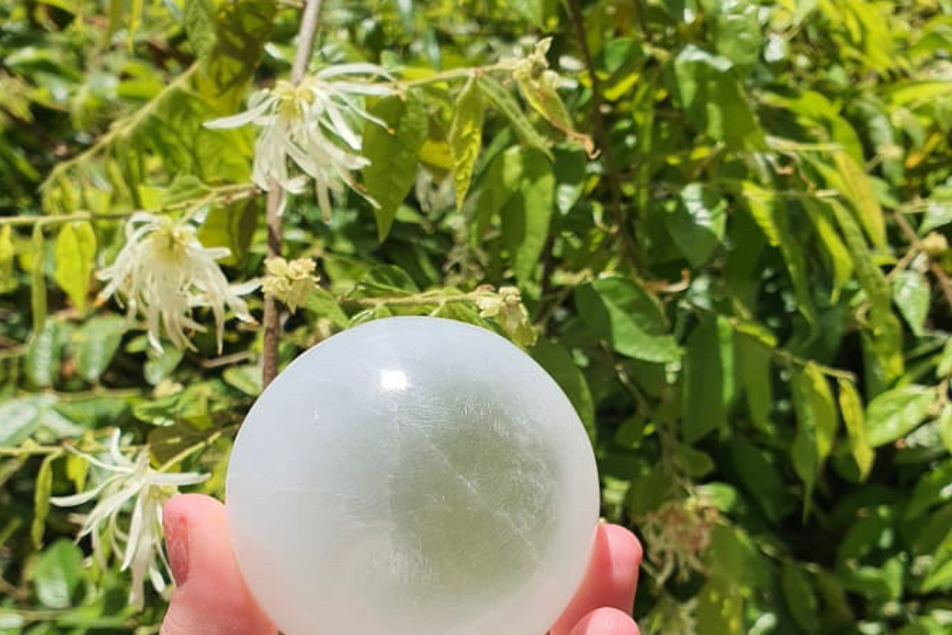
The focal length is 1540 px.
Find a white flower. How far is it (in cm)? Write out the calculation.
Position in the image: (310, 129)
Edge pixels: (253, 175), (384, 71)
Span in pixels = √((384 - 253)² + (175 - 71)²) = 167 px
True span ≈ 3.8 cm
Depth = focal length × true span / span in pixels = 1540 × 3.8 / 167 = 35.0 cm
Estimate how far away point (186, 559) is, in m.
0.310
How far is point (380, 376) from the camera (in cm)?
29.7
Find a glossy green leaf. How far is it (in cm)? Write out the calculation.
Position in the image: (392, 154)
Edge pixels: (380, 239), (402, 98)
Span in pixels = √((402 - 380)² + (239 - 98)²) = 143 px
True span ≈ 3.3 cm
Depth = focal length × true span / span in pixels = 1540 × 3.3 / 143 = 35.5 cm
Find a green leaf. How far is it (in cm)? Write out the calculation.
Position in the image: (865, 275)
Edge pixels: (828, 177), (901, 370)
Span in pixels = √((901 - 828)² + (370 - 177)²) = 206 px
True span ≈ 5.4 cm
Depth = focal length × true span / span in pixels = 1540 × 5.4 / 206 = 40.4 cm
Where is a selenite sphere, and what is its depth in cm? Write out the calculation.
Position in the image: (412, 501)
Edge pixels: (227, 473), (591, 527)
Span in pixels = √((591 - 227)² + (527 - 473)²) = 368 px
True span ≈ 7.0 cm
Depth = focal length × true span / span in pixels = 1540 × 7.0 / 368 = 29.3 cm
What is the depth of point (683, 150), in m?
0.441
